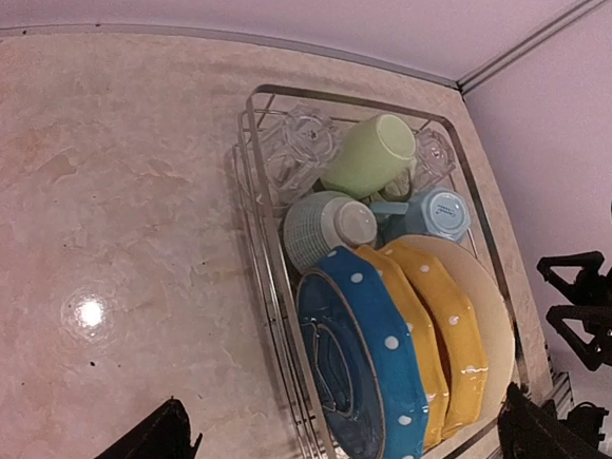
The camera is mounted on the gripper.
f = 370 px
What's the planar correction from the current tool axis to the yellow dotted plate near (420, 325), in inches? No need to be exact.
Right: 2 in, then down: 3 in
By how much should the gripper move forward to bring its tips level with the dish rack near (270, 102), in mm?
290 mm
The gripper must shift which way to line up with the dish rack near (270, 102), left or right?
Left
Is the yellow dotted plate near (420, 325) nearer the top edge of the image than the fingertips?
Yes
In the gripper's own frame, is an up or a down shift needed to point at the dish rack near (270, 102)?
Up
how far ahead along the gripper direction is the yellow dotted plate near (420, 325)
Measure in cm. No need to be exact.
12 cm
